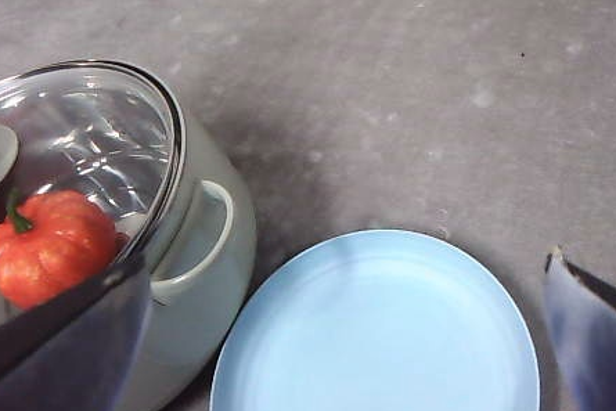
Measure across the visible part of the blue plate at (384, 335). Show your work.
Physical span ≈ 20.1 cm
Edge pixels: (219, 357), (535, 357)
Span in pixels = 535 − 219 = 316 px
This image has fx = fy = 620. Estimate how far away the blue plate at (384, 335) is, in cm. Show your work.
Distance = focal length × physical span ÷ span in pixels = 620 × 20.1 ÷ 316 = 39.4 cm
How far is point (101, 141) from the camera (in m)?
0.493
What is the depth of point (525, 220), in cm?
43.8
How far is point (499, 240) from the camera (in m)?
0.435
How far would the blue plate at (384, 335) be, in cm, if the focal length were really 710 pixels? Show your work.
Distance = focal length × physical span ÷ span in pixels = 710 × 20.1 ÷ 316 = 45.2 cm
